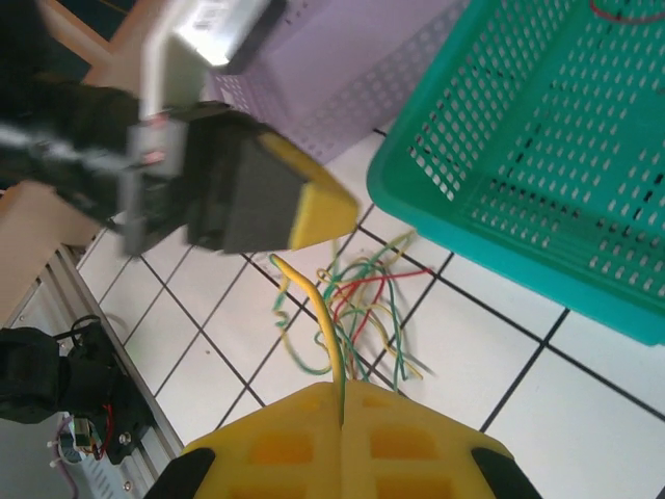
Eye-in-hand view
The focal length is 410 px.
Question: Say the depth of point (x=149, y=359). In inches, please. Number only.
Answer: 20.0

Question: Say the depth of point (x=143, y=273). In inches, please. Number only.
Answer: 22.4

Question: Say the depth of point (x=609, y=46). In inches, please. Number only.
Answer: 13.8

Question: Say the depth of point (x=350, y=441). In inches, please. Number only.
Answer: 2.6

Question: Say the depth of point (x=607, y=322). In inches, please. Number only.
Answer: 8.0

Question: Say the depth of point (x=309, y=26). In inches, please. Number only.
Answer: 22.2

